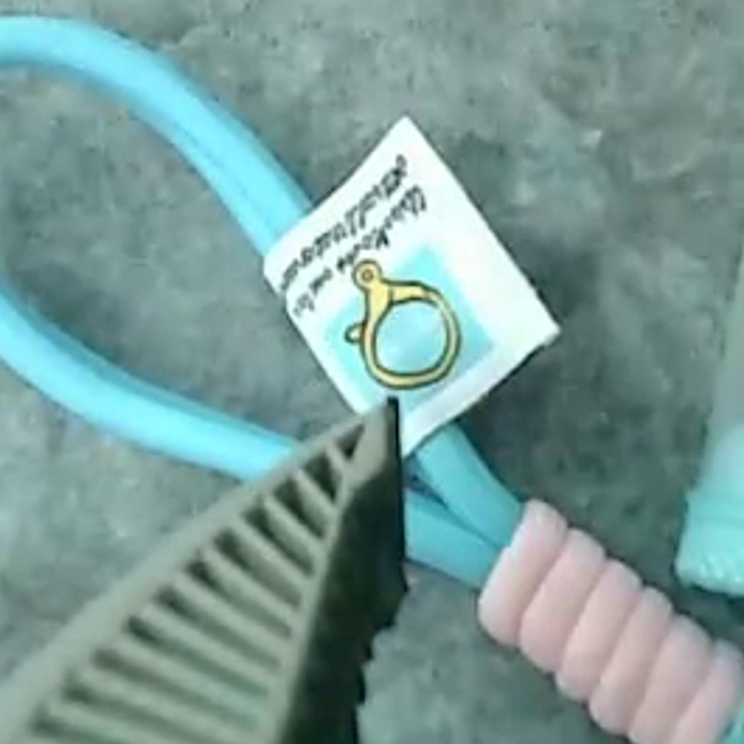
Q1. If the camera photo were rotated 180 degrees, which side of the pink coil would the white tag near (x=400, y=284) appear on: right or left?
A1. right

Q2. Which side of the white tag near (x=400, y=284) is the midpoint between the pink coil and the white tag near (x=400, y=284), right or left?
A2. right

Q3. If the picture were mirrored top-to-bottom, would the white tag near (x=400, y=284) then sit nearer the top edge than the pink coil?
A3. no

